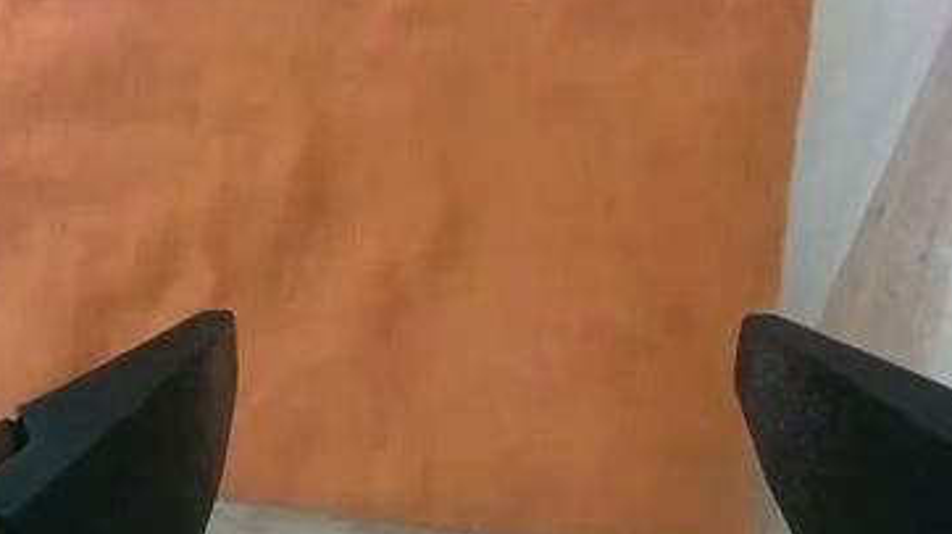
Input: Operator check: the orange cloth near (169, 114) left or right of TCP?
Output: left
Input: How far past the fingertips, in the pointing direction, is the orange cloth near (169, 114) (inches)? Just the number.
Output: 2
